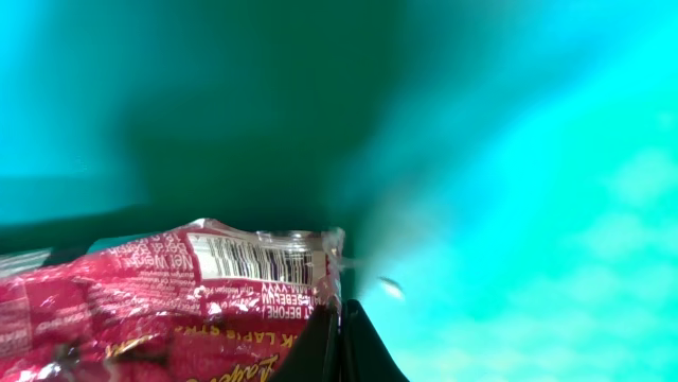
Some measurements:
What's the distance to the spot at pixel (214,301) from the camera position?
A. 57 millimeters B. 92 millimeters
B.
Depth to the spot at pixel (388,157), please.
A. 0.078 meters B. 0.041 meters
A.
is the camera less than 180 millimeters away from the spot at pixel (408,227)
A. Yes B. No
A.
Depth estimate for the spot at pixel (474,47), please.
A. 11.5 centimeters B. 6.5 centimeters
B.
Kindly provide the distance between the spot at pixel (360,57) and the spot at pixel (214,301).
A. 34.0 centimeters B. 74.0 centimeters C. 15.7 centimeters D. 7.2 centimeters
D.
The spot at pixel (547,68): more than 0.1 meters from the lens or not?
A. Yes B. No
B.
